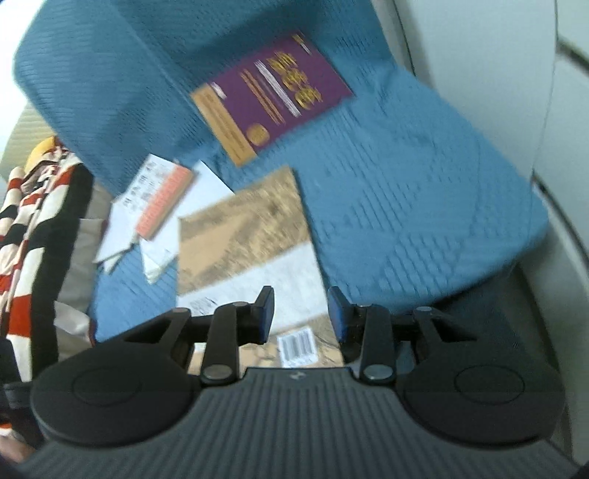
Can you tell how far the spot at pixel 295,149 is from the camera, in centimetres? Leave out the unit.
36.3
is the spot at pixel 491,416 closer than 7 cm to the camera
Yes.
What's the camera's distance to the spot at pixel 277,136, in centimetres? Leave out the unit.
38.0
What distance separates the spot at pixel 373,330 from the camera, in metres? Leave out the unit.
0.077
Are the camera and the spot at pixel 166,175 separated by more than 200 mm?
Yes.
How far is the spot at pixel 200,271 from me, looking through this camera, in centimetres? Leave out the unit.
30.4
